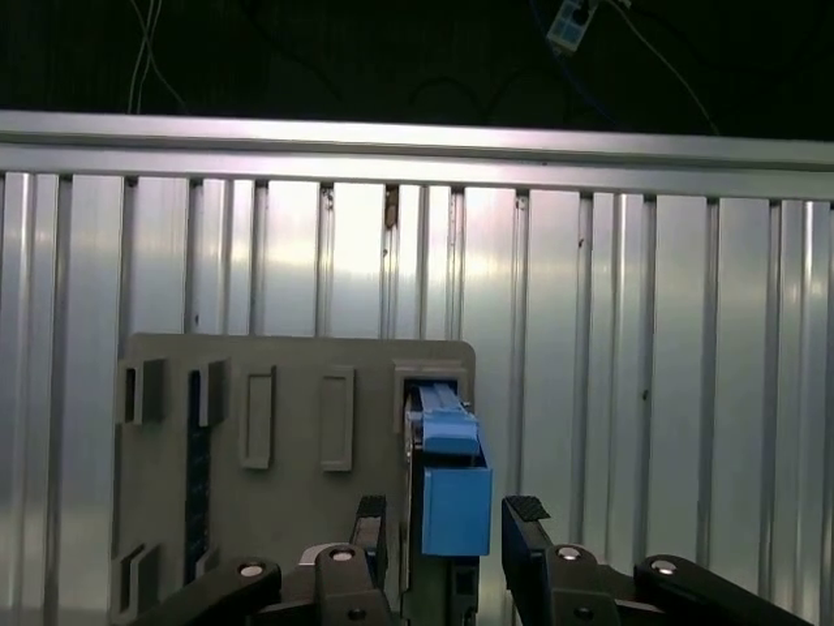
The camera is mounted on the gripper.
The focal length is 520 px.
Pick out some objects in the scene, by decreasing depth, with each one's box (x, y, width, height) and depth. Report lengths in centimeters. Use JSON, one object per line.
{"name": "gray plastic panel", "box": [111, 335, 363, 287], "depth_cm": 30.4}
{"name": "blue plastic connector", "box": [409, 383, 84, 174], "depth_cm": 15.5}

